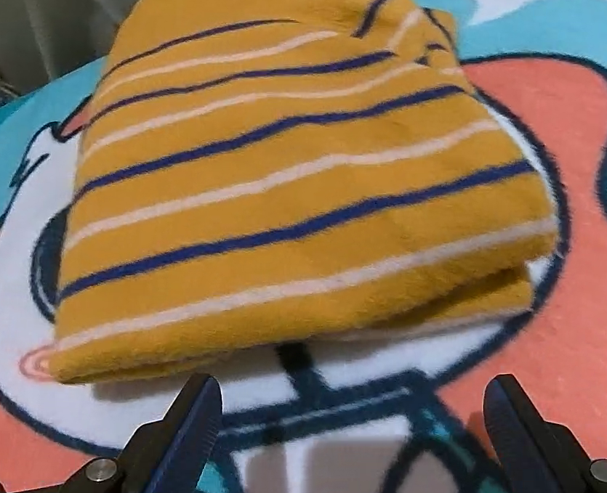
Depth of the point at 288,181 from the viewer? 0.158 m
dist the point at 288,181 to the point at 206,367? 0.090 m
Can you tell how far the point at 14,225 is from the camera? 0.259 m
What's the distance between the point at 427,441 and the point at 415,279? 0.066 m
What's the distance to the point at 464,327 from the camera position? 0.174 m
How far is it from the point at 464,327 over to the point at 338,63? 0.125 m
